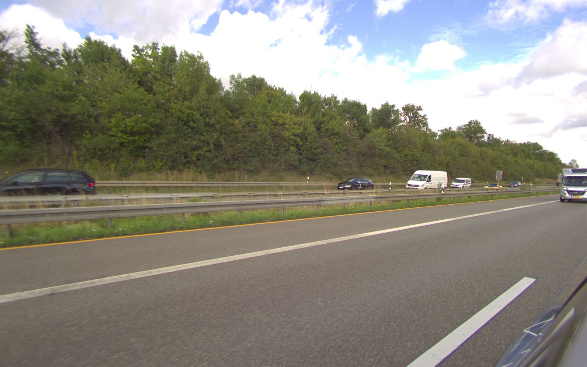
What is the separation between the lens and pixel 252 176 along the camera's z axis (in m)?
29.5

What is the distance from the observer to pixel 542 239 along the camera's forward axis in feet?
25.6

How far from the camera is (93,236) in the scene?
7.55 m

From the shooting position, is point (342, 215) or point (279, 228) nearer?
point (279, 228)

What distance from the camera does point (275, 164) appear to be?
31.6 metres

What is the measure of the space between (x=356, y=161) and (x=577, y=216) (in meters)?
29.2

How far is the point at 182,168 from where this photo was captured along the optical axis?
84.0 feet

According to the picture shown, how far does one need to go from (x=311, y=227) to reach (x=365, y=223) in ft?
7.02

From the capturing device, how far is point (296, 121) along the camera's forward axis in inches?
1429

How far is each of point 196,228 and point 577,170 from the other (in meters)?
30.8

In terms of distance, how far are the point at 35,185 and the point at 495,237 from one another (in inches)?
631

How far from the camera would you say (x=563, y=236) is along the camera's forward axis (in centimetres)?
824

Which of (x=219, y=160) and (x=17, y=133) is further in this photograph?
(x=219, y=160)

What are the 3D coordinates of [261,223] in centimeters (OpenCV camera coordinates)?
(-92, 138, 1013)

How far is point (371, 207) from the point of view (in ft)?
49.7

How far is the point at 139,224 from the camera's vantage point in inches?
337

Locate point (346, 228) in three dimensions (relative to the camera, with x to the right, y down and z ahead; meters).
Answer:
(1.72, 1.42, 9.20)

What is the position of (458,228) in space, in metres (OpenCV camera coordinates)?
(5.31, 1.46, 9.55)

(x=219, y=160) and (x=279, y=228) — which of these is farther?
(x=219, y=160)

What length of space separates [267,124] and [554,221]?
1033 inches

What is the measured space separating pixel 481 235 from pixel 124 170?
22.5m

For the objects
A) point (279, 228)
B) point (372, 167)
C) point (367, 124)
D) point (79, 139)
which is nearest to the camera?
point (279, 228)

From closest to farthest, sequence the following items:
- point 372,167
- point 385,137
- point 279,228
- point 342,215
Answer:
point 279,228
point 342,215
point 372,167
point 385,137
